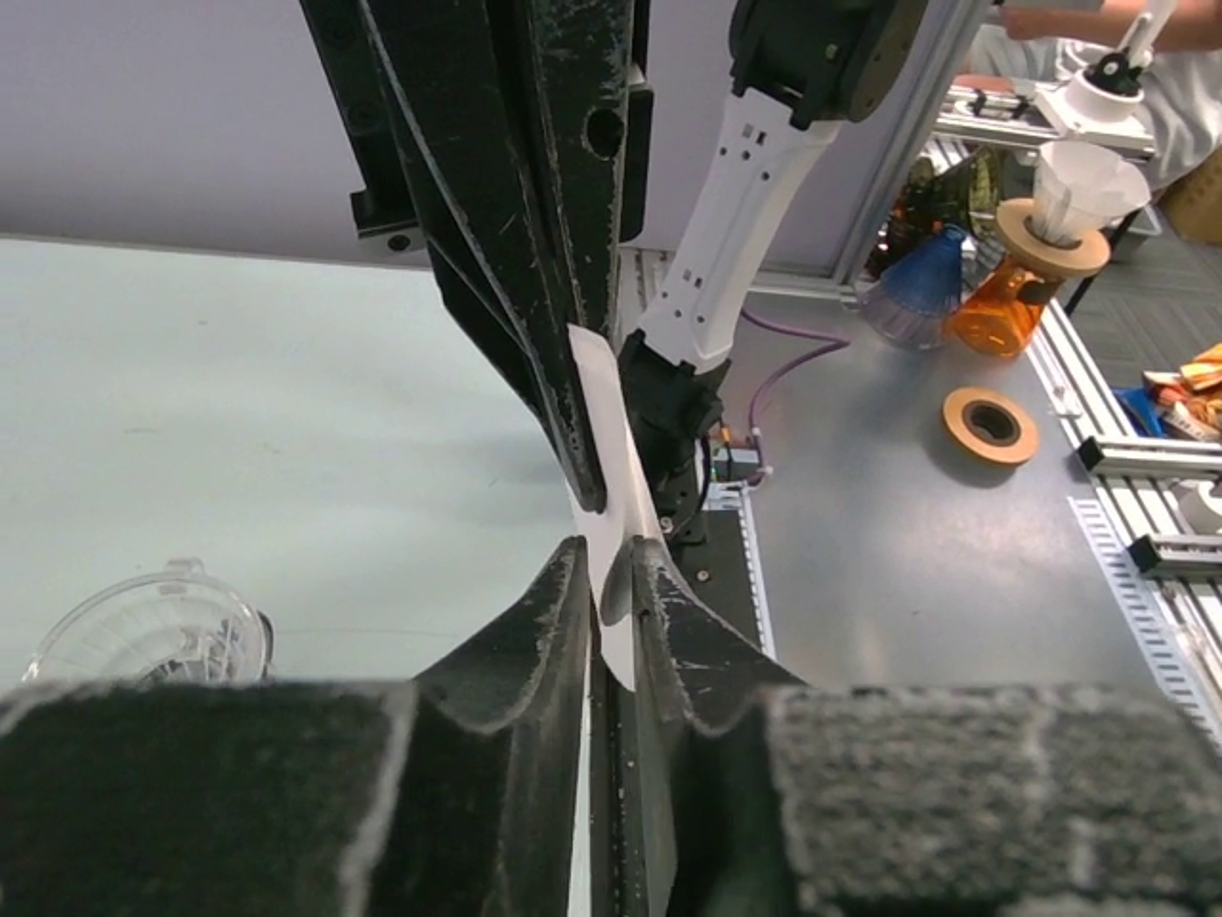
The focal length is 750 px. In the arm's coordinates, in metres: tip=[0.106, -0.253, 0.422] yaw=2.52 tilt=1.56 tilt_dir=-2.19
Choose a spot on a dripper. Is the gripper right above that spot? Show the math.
Dripper: pixel (153, 629)
Where the gripper would land: (540, 904)
Error right in the image: about -0.219 m
Error up in the image: about 0.103 m
Image right, in the arm's axes = (cos(yaw), sin(yaw)) = (cos(2.52), sin(2.52)) = (-0.813, 0.582)
Image up, in the arm's axes = (-sin(yaw), cos(yaw)) = (-0.582, -0.813)
Move = error right * image right + error up * image up = -0.219 * (-0.813, 0.582) + 0.103 * (-0.582, -0.813) = (0.118, -0.211) m
New position = tip + move = (0.106, -0.253) + (0.118, -0.211) = (0.224, -0.464) m
Distance to move = sqrt(0.118^2 + (-0.211)^2) = 0.242 m
Lined up (within 0.02 m)? 0.242 >= 0.02, so no
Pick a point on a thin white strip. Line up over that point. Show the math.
Thin white strip: pixel (613, 476)
Where the gripper would land: (540, 904)
Error right in the image: about 0.002 m
Error up in the image: about 0.025 m
Image right, in the arm's axes = (cos(yaw), sin(yaw)) = (cos(2.52), sin(2.52)) = (-0.813, 0.582)
Image up, in the arm's axes = (-sin(yaw), cos(yaw)) = (-0.582, -0.813)
Move = error right * image right + error up * image up = 0.002 * (-0.813, 0.582) + 0.025 * (-0.582, -0.813) = (-0.016, -0.019) m
New position = tip + move = (0.106, -0.253) + (-0.016, -0.019) = (0.090, -0.272) m
Distance to move = sqrt((-0.016)^2 + (-0.019)^2) = 0.025 m
Lined up already (within 0.02 m)? 0.025 >= 0.02, so no
